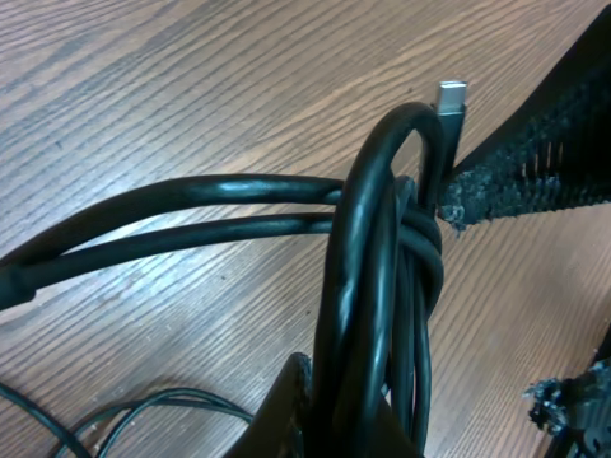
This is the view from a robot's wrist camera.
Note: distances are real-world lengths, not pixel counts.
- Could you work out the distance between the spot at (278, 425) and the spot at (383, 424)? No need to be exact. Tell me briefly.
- About 16 mm, straight-line.
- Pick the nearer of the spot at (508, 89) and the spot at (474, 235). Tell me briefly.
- The spot at (474, 235) is closest.
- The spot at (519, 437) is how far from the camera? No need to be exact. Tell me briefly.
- Close to 348 mm.
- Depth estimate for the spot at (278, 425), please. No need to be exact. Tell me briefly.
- It's roughly 62 mm from the lens.
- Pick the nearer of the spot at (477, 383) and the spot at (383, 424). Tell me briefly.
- It looks like the spot at (383, 424) is nearer.
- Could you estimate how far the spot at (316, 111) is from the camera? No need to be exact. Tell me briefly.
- Close to 340 mm.
